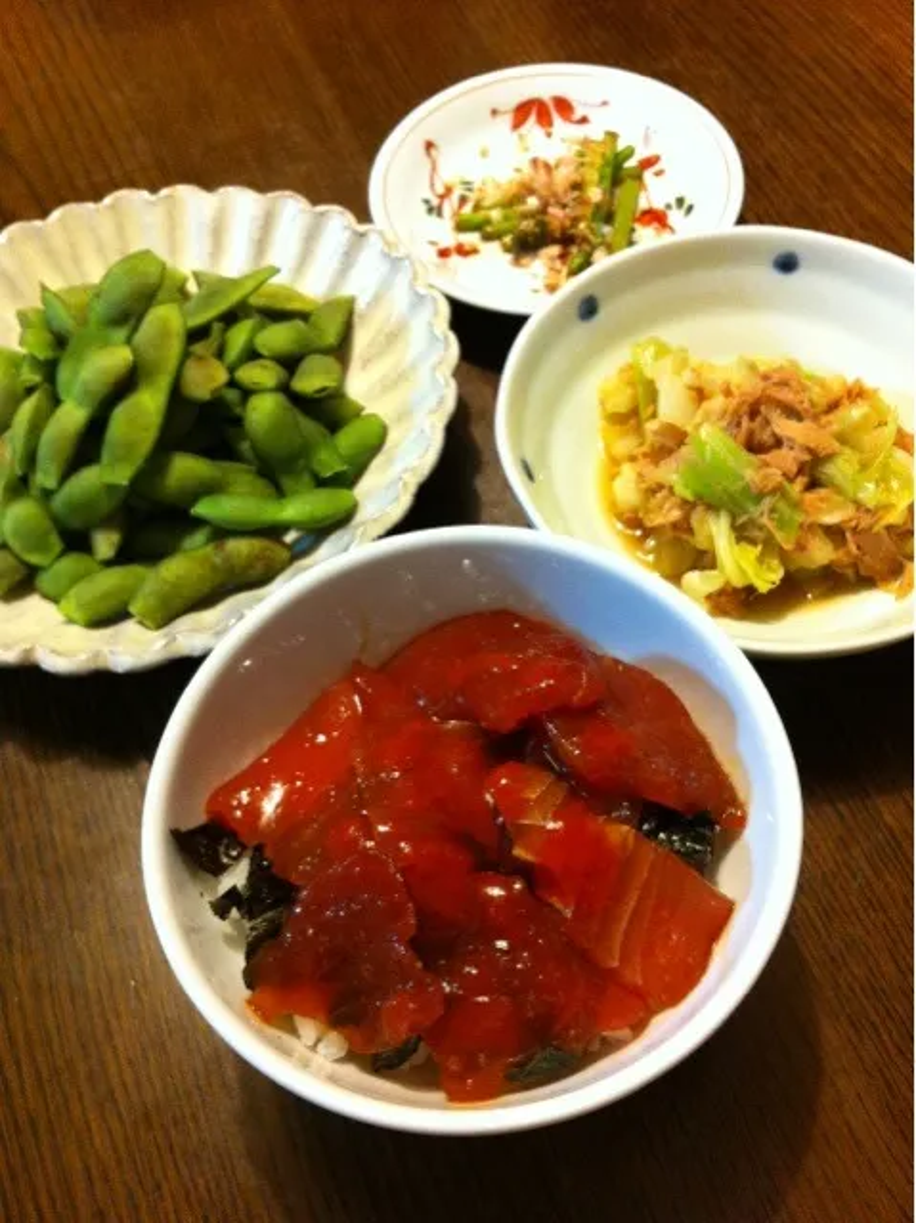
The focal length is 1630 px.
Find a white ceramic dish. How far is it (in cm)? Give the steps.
Pixel: (371, 631)
Edge pixels: (148, 803), (790, 769)
Size in pixels = sqrt((790 - 148)^2 + (803 - 769)^2) = 643 px
Physical size ≈ 13.6 cm
Distance = focal length * physical size / size in pixels = 1630 * 13.6 / 643 = 34.5 cm
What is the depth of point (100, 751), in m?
0.426
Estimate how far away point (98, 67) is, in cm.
59.5
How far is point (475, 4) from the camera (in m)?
0.609
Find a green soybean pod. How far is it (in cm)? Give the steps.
Pixel: (146, 396)
Edge pixels: (117, 484), (173, 304)
Size in pixels = sqrt((173 - 117)^2 + (484 - 304)^2) = 189 px
Physical size ≈ 5.2 cm
Distance = focal length * physical size / size in pixels = 1630 * 5.2 / 189 = 44.8 cm
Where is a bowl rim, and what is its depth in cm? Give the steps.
Pixel: (515, 1111)
Edge pixels: (153, 910), (796, 795)
Size in pixels = sqrt((796 - 153)^2 + (910 - 795)^2) = 653 px
Physical size ≈ 12.7 cm
Distance = focal length * physical size / size in pixels = 1630 * 12.7 / 653 = 31.7 cm
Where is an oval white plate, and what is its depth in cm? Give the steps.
Pixel: (542, 128)
Edge pixels: (370, 193), (725, 132)
Size in pixels = sqrt((725 - 370)^2 + (193 - 132)^2) = 360 px
Physical size ≈ 12.7 cm
Distance = focal length * physical size / size in pixels = 1630 * 12.7 / 360 = 57.5 cm
